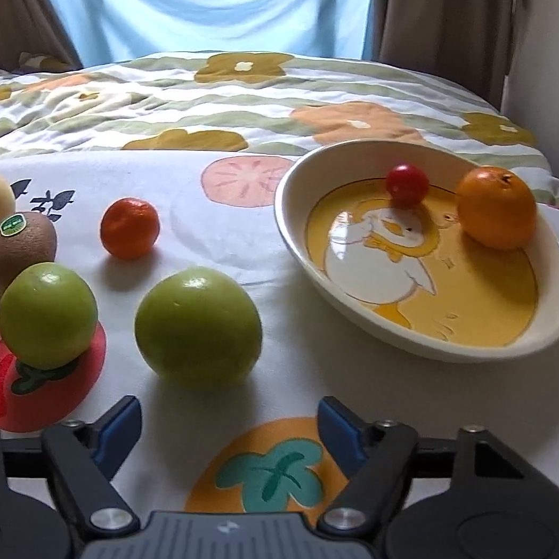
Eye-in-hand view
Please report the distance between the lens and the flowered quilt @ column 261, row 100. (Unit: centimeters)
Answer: Roughly 83.3 cm.
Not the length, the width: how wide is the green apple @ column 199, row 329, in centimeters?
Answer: Just about 5.3 cm.
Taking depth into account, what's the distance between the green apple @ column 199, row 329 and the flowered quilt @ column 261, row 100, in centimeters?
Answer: Around 84.1 cm, point to point.
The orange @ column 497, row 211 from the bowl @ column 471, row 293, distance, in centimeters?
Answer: My estimate is 5.6 cm.
